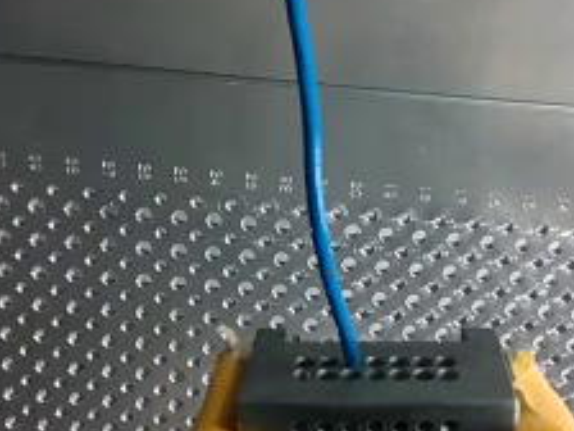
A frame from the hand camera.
Checking: how far is the spot at (377,304) from my camera right now (cm)? Roughly 45.7 cm.
Could you estimate how far the spot at (149,321) is from the camera (cm)? Looks like 47.0 cm.
Tell me the distance from the viewpoint to the spot at (254,180). (in cm) About 44.4 cm.
What's the depth of the spot at (172,221) in this frame (cm)? Close to 45.4 cm.
